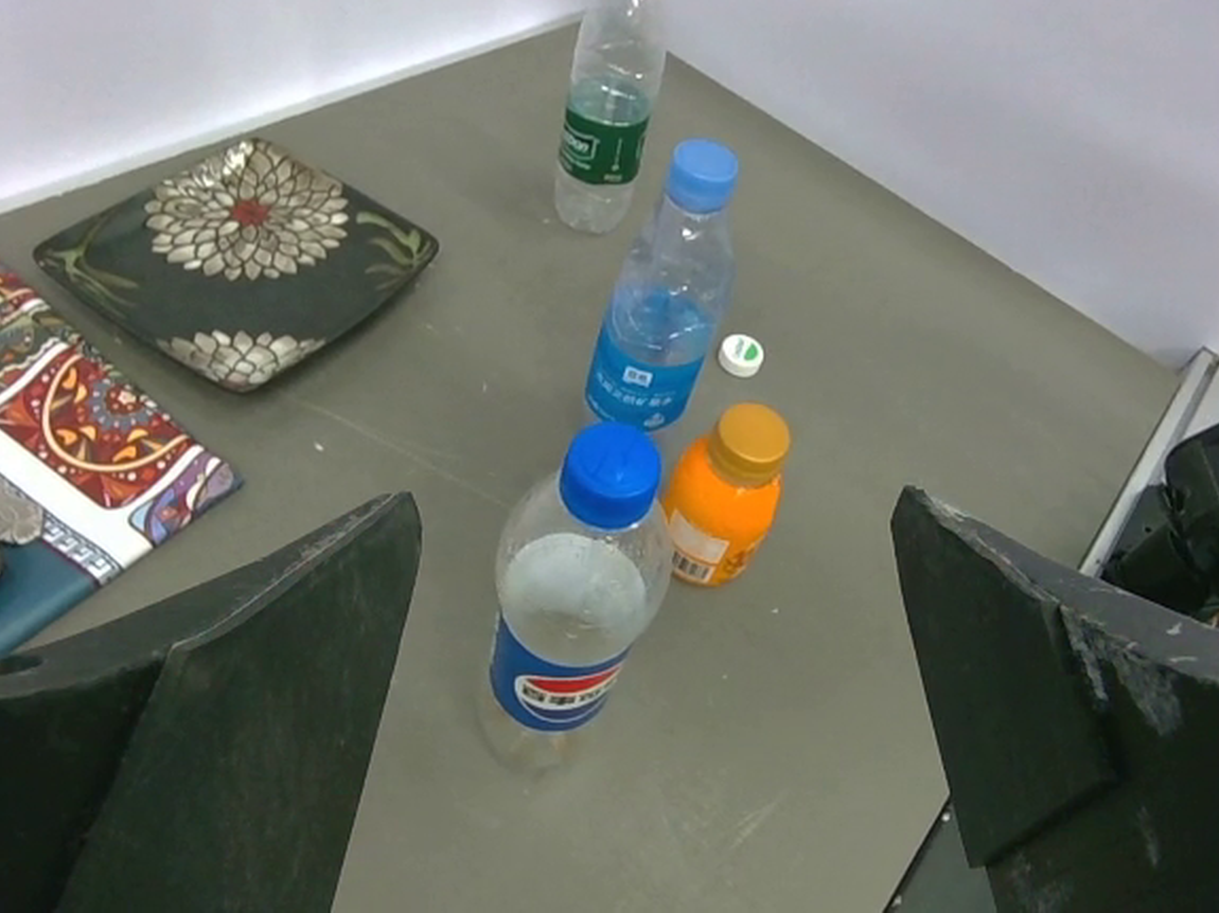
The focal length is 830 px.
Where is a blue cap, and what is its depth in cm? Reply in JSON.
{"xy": [609, 473], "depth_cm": 24.8}
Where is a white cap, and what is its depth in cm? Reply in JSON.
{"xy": [743, 352], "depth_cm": 61.7}
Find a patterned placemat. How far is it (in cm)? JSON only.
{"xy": [81, 477], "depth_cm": 45.7}
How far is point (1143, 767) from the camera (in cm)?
7.3
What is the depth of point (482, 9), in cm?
84.2
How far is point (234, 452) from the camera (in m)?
0.491
